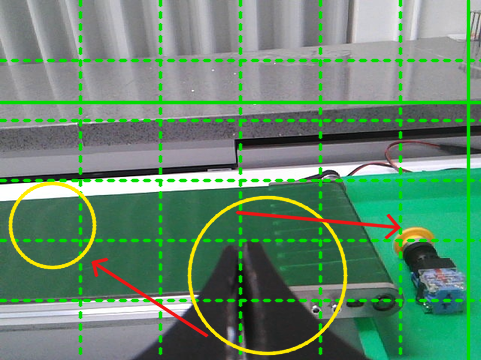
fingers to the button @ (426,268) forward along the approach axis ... 18 cm
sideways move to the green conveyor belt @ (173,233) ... Left by 6 cm
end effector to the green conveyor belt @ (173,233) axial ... 19 cm
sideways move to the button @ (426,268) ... Right by 16 cm
